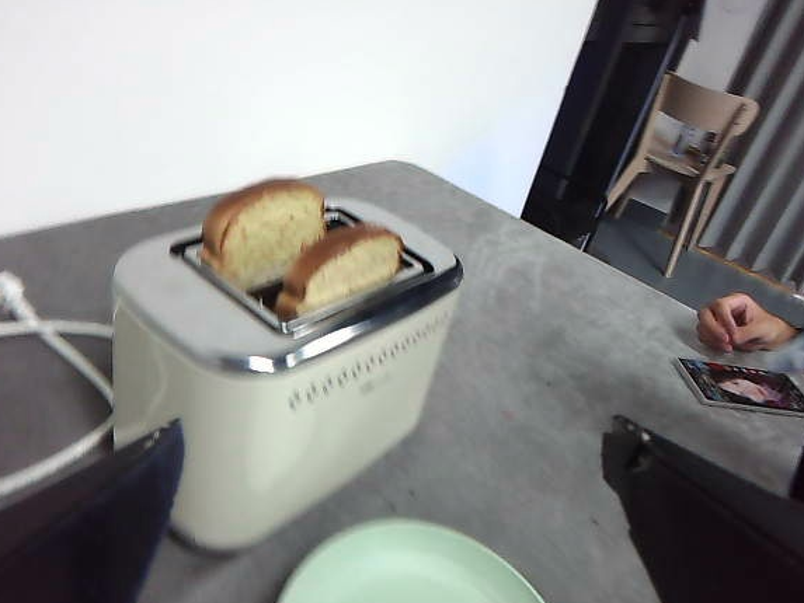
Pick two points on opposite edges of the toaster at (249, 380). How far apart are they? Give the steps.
True span: about 24.7 cm
Endpoints: (115, 409), (443, 340)
Apparent span = sqrt((443 - 115)^2 + (409 - 340)^2) = 335 px
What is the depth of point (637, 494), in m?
0.120
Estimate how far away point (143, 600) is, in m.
0.419
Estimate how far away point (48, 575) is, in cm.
8.8
